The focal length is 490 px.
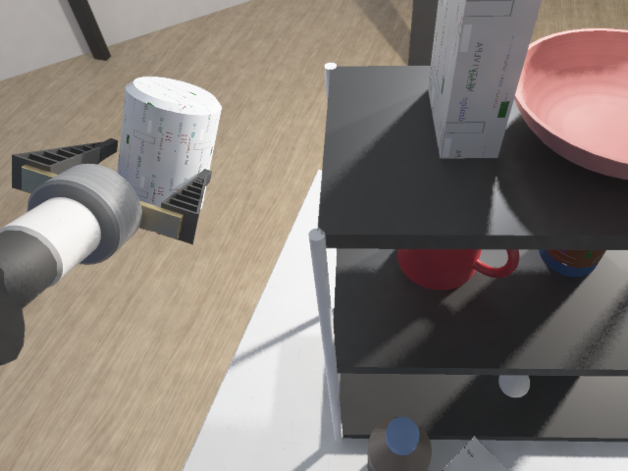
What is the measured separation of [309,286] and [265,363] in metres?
0.132

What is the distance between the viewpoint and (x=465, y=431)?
0.564 meters

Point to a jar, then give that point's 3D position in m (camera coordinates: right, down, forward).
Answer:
(166, 135), at (-0.135, -0.091, 0.465)

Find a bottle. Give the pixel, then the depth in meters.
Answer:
(398, 446), 0.433 meters

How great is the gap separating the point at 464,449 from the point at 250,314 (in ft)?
4.415

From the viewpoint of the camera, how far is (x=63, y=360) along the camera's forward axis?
1729mm

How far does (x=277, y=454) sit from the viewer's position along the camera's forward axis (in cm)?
58.1

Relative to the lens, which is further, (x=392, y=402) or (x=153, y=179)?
(x=392, y=402)

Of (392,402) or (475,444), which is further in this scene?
(392,402)

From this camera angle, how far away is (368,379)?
615 millimetres

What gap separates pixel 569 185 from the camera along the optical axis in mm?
305

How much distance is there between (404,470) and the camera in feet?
1.476

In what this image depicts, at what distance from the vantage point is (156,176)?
484 mm

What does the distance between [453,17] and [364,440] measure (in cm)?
47.9

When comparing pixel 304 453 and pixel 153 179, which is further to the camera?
pixel 304 453

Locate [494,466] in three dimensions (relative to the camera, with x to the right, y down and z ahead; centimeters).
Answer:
(18.1, 23.3, 48.3)

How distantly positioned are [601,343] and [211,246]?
1710 mm

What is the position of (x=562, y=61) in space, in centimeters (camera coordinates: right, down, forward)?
(18.6, -13.1, 35.6)

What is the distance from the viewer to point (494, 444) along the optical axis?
56.5 centimetres
